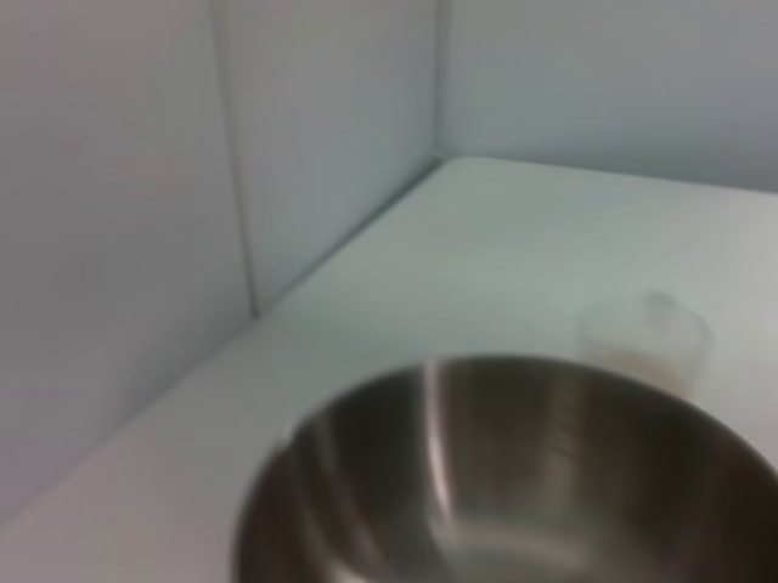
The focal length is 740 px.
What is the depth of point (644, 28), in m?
0.742
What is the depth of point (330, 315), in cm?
58.2
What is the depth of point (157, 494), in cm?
42.6
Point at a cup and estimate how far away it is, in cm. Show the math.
Location: (644, 341)
Edges: (589, 313), (703, 356)
Size in the image = √((703 - 589)² + (356 - 313)²) = 122 px
True size ≈ 8.5 cm
Distance from the camera = focal length · true size / size in the image = 740 · 8.5 / 122 = 51.6 cm
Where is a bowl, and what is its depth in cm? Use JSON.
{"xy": [523, 475], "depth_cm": 38.4}
